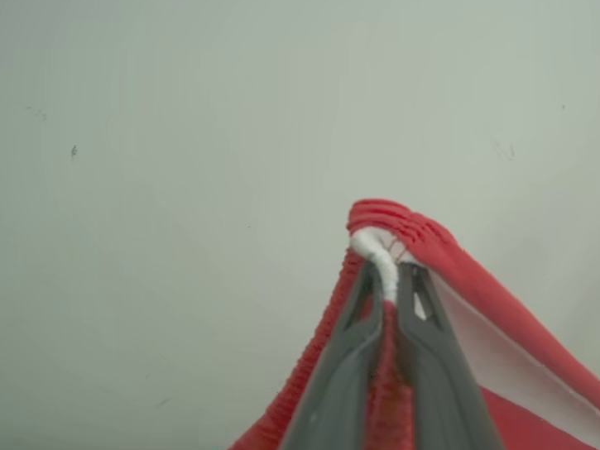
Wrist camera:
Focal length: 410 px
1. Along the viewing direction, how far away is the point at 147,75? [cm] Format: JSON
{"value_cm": 40.4}
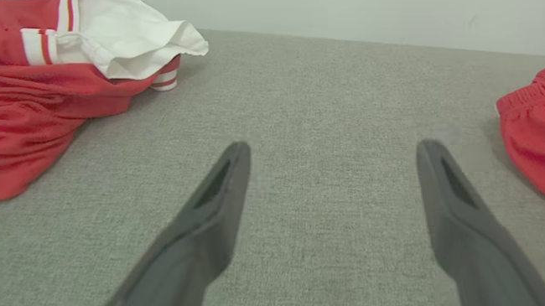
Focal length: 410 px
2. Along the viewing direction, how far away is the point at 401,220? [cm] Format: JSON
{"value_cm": 23.9}
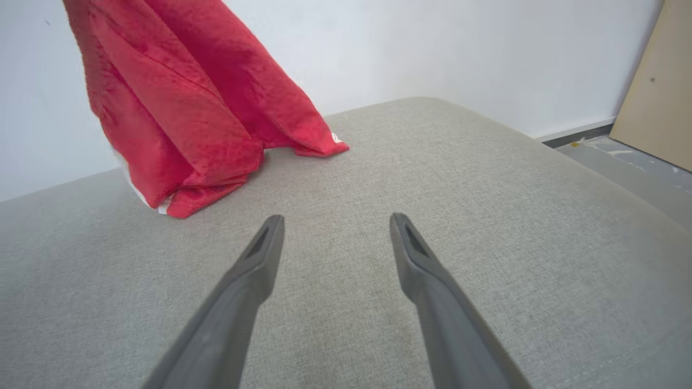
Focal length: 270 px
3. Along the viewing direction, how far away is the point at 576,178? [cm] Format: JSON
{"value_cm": 26.2}
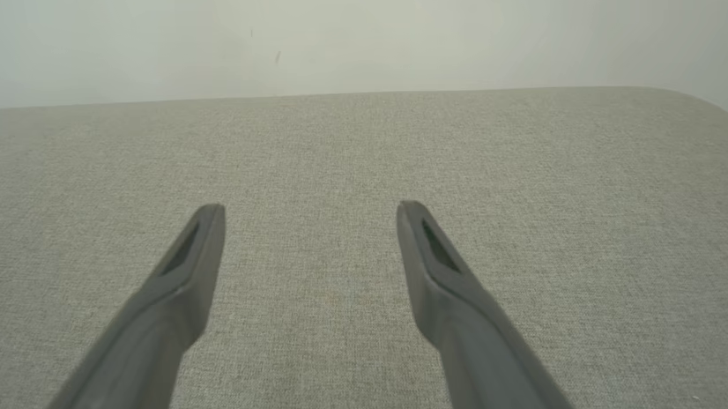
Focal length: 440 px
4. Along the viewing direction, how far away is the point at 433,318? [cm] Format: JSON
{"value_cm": 8.5}
